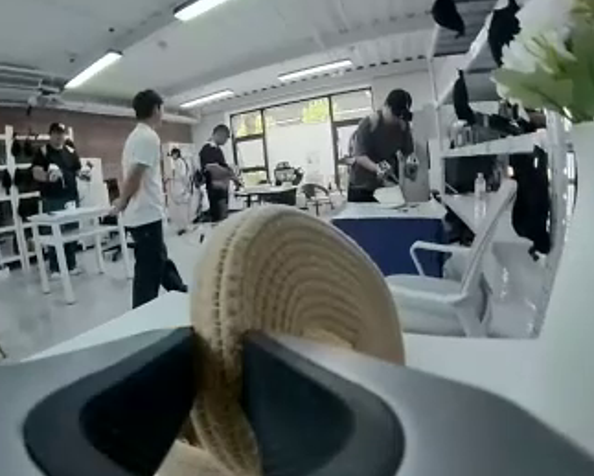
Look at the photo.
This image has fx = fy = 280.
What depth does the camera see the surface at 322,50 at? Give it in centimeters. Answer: The surface at 322,50 sits about 345.7 cm away.
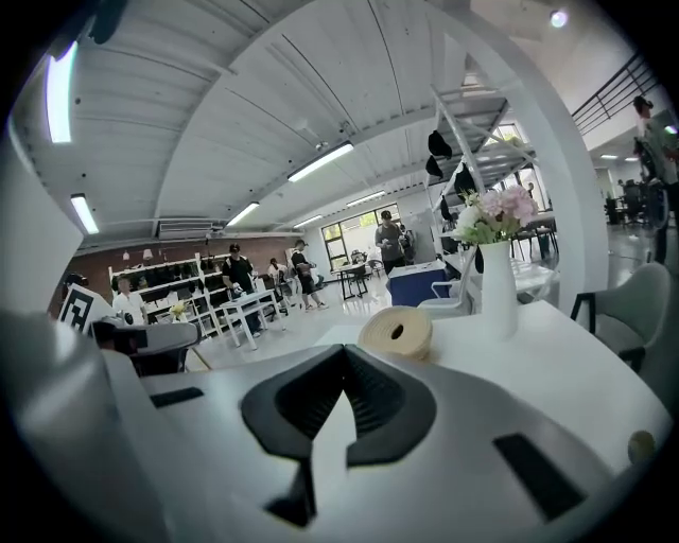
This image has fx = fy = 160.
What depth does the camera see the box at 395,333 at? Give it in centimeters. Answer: The box at 395,333 sits about 36.4 cm away.
